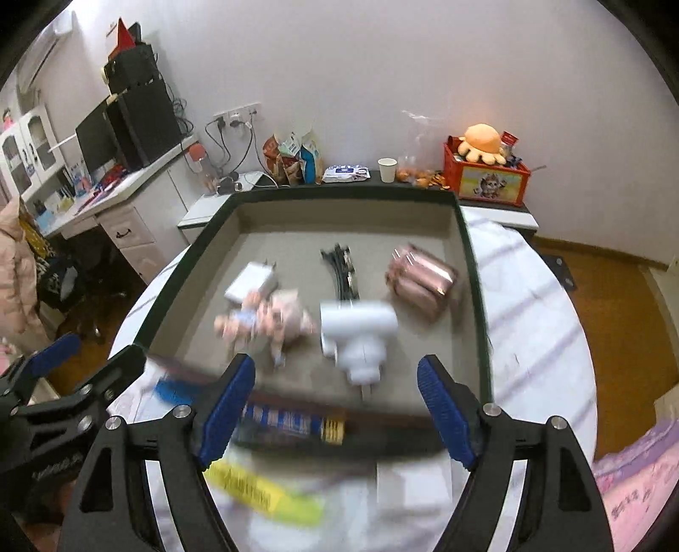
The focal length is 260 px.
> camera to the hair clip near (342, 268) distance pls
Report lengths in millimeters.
It's roughly 260 mm from the lens.
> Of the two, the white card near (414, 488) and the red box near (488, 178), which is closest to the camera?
Should be the white card.
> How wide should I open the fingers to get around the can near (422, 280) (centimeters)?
It's about 6 cm across.
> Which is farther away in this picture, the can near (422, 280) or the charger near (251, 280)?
The charger, by depth.
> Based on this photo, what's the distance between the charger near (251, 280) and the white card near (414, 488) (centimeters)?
About 23 cm apart.
